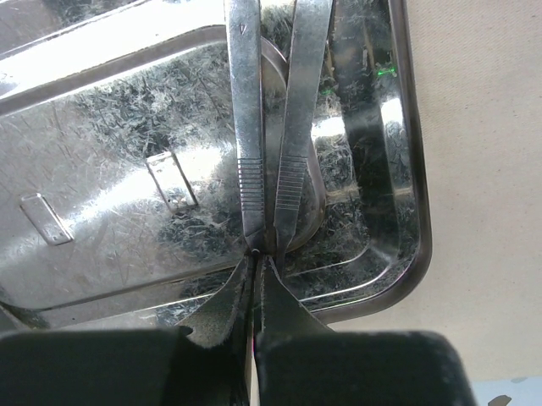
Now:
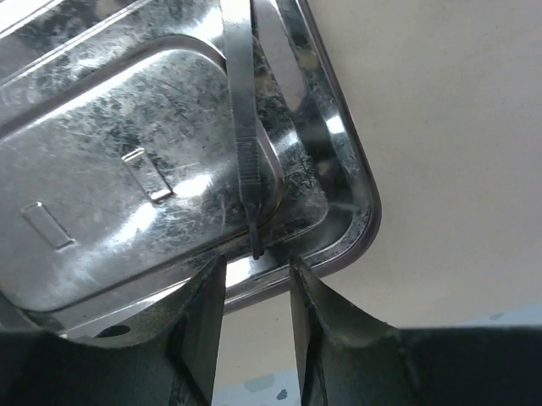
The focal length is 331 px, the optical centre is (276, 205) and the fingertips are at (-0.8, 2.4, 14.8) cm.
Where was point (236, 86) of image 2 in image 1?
[295, 98]
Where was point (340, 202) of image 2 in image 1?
[382, 241]
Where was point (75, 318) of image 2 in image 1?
[63, 319]
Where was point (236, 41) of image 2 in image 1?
[307, 44]
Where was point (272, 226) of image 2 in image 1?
[301, 255]
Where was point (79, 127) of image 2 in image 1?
[100, 116]
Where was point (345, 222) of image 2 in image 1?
[384, 264]
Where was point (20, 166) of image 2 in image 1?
[23, 149]
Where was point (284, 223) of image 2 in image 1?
[314, 253]
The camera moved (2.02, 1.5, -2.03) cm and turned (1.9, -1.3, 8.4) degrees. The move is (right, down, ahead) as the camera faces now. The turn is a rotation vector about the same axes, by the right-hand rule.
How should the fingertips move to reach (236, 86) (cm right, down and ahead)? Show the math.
Same point in image 1: (295, 98)
Lens distortion: small
With the camera's turn undone = (295, 98) rotated by (-1.9, 1.3, -8.4) degrees = (287, 108)
Shift in x = 287 - 236 = 51 px
Pixels from centre = 287 - 276 = 11 px
Depth = (focal length * move right - pixels from centre * move ahead) / shift = (331 * 2.02 - 11 * (-2.03)) / 51 = (668.62 - (-22.33)) / 51 = 690.95 / 51 = 13.5 cm
Right of the camera = (x - centre x) * depth / focal length = (236 - 276) * 13.5 / 331 = -1.6 cm
Down from the camera = (y - centre y) * depth / focal length = (86 - 205) * 13.5 / 331 = -4.9 cm
From the fingertips = (right, down, depth) - fingertips = (-1.6, -4.9, 13.5) - (-0.8, 2.4, 14.8) = (-0.8, -7.3, -1.3) cm
Would closing now pinch that exact spot? no
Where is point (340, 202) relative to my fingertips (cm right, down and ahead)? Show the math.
Same point in image 1: (382, 241)
Lens distortion: small
With the camera's turn undone = (382, 241) rotated by (-1.9, 1.3, -8.4) degrees = (396, 236)
Shift in x = 396 - 340 = 56 px
Pixels from centre = 396 - 276 = 120 px
Depth = (focal length * move right - pixels from centre * move ahead) / shift = (331 * 2.02 - 120 * (-2.03)) / 56 = (668.62 - (-243.6)) / 56 = 912.22 / 56 = 16.3 cm
Right of the camera = (x - centre x) * depth / focal length = (340 - 276) * 16.3 / 331 = 3.2 cm
Down from the camera = (y - centre y) * depth / focal length = (202 - 205) * 16.3 / 331 = -0.1 cm
From the fingertips = (right, down, depth) - fingertips = (3.2, -0.1, 16.3) - (-0.8, 2.4, 14.8) = (4.0, -2.5, 1.5) cm
Would closing now pinch that exact spot? no
